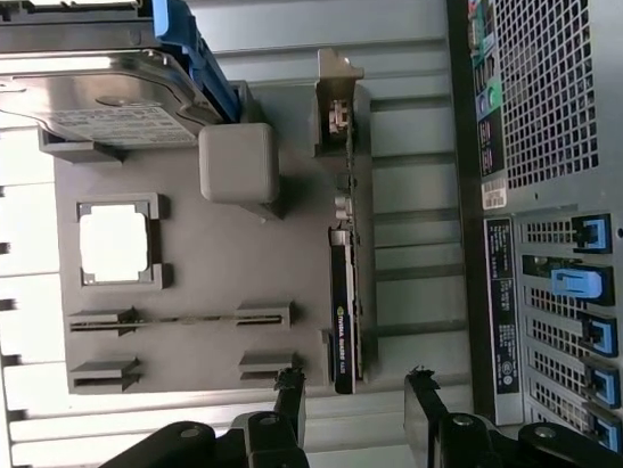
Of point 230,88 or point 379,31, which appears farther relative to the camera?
point 379,31

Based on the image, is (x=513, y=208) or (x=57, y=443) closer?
(x=513, y=208)

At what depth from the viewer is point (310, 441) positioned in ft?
1.037

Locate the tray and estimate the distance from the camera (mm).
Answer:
[195,352], 311 mm

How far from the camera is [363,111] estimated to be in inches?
12.27

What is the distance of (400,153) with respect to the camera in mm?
315

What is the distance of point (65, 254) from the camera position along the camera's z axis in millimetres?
314

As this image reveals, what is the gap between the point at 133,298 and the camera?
1.024ft

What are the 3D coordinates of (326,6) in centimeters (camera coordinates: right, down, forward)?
(1.1, -15.8, 31.7)

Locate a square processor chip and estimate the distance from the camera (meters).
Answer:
(115,244), 0.298 meters

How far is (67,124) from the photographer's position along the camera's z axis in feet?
0.790

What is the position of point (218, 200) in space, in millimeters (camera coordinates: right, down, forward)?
(-36, -13, 176)

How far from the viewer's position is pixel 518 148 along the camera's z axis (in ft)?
0.798

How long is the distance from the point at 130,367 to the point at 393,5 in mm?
307

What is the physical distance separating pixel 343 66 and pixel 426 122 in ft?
0.462

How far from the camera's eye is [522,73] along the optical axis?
0.231 m

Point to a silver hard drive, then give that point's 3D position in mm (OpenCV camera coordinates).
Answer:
[93, 89], at (-89, -59, 190)

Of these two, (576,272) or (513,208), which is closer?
(576,272)

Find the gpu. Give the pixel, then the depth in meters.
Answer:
[343,313], 0.237 meters

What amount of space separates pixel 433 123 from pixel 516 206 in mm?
96

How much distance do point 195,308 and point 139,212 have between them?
0.074 m

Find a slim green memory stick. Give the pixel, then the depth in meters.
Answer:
(187,319), 0.304 meters
